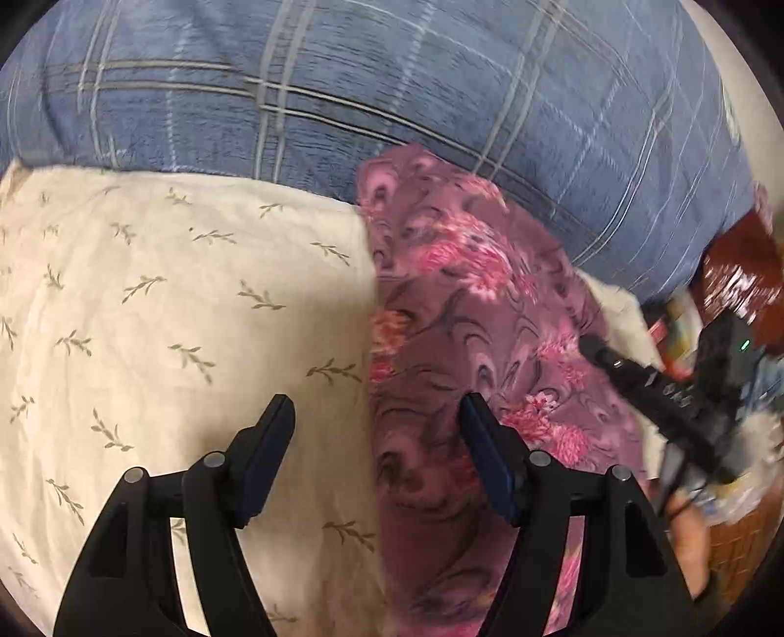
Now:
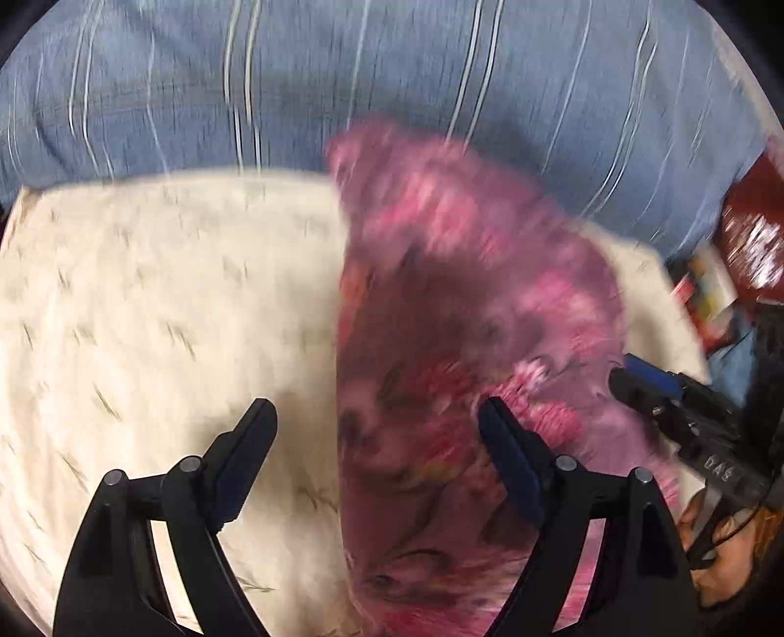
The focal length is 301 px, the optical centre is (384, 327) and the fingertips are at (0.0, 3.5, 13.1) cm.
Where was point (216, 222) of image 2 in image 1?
[229, 232]
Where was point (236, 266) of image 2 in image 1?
[250, 282]
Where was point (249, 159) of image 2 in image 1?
[267, 168]
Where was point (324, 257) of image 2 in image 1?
[347, 281]
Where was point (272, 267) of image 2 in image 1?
[289, 288]
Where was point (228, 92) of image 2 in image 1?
[261, 91]
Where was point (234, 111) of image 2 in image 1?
[264, 112]
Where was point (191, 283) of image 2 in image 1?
[199, 295]
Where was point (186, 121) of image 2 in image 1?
[208, 113]
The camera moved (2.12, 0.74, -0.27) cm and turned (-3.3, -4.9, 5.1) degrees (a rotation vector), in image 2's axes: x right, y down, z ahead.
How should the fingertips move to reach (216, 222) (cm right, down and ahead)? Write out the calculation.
Match in image 1: (229, 232)
Lens distortion: too large to triangulate
Depth ≈ 14.2 cm
Right of the camera ≈ -9.4 cm
Down from the camera ≈ -5.8 cm
Offset = (right, down, depth) - fingertips = (-9.4, -5.8, 14.2) - (0.0, 3.5, 13.1) = (-9.4, -9.3, 1.1) cm
If I closed now, would that point be between the fingertips? no
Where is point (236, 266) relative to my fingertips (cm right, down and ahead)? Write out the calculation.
Match in image 1: (250, 282)
Lens distortion: too large to triangulate
Depth ≈ 13.5 cm
Right of the camera ≈ -7.3 cm
Down from the camera ≈ -3.0 cm
Offset = (right, down, depth) - fingertips = (-7.3, -3.0, 13.5) - (0.0, 3.5, 13.1) = (-7.3, -6.5, 0.4) cm
If I closed now, would that point be between the fingertips? no
